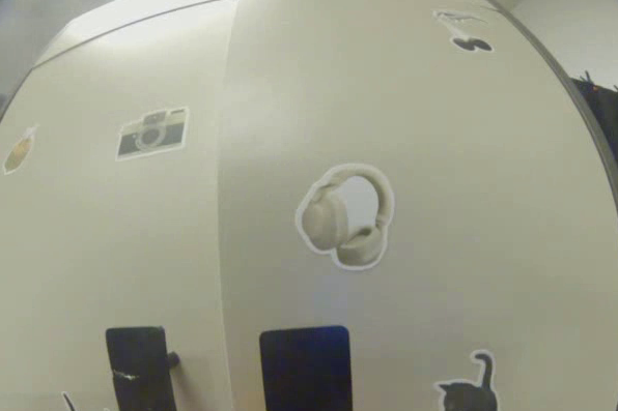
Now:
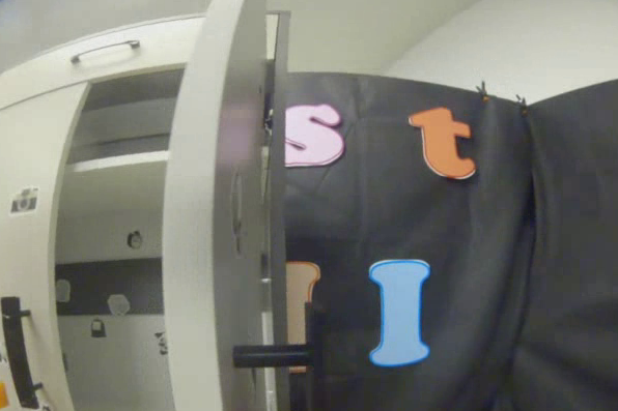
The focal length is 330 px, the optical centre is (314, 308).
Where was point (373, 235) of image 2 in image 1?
hidden
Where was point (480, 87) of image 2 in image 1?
[585, 77]
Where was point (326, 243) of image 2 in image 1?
hidden
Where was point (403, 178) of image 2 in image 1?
hidden
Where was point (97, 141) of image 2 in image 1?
hidden
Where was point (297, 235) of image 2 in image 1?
hidden
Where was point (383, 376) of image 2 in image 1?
hidden
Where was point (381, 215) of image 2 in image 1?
hidden
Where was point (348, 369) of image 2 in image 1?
hidden
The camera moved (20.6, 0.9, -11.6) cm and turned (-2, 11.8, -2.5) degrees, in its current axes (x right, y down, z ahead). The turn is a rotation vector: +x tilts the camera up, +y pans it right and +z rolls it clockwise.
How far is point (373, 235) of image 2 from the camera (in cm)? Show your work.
Same point in image 1: hidden, so can't triangulate
Depth ≈ 74.8 cm
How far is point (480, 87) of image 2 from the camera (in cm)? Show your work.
Same point in image 1: (585, 77)
Lens distortion: too large to triangulate
Depth ≈ 70.4 cm
